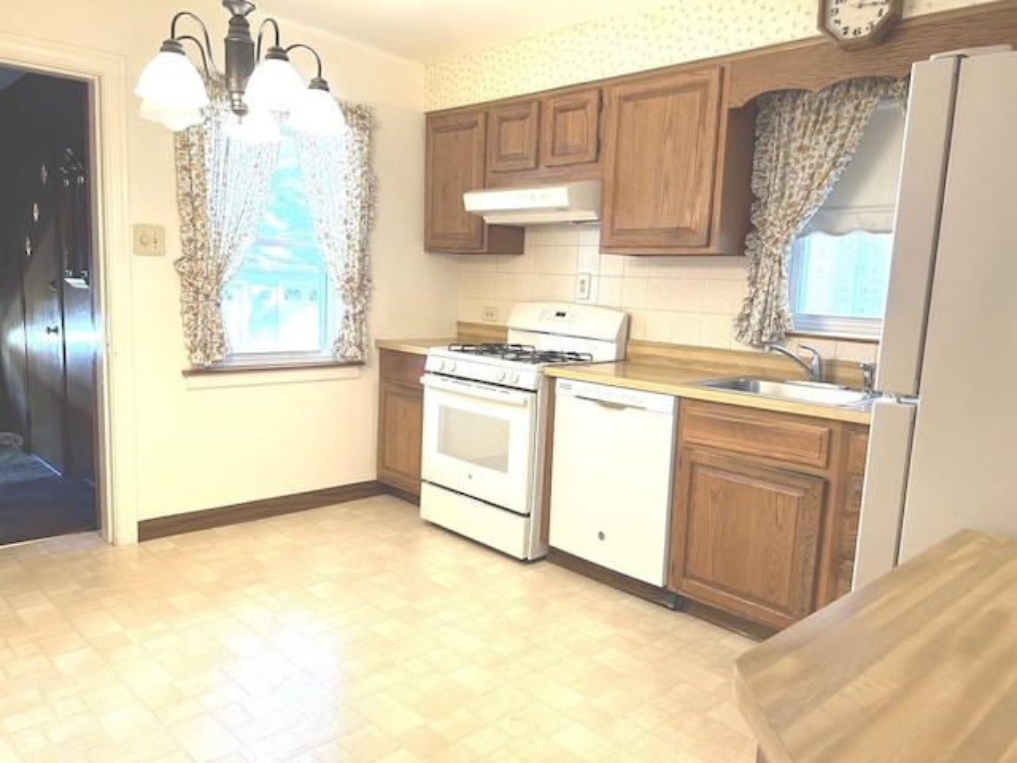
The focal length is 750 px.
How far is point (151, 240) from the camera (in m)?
3.240
